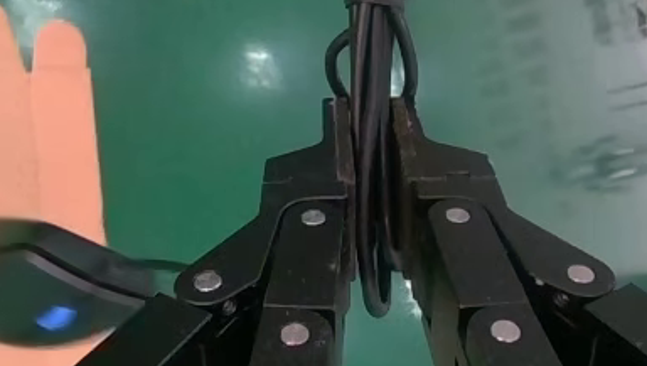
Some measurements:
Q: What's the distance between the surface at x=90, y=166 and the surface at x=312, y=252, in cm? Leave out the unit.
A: 49.0
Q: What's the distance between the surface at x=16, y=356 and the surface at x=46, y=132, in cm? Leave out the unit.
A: 15.6
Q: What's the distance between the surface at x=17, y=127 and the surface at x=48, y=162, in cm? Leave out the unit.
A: 3.4
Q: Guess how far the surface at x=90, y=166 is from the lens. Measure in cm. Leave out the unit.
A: 56.3
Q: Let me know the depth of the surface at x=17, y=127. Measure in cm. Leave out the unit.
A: 51.6
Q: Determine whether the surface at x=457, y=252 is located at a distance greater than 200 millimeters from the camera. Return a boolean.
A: false
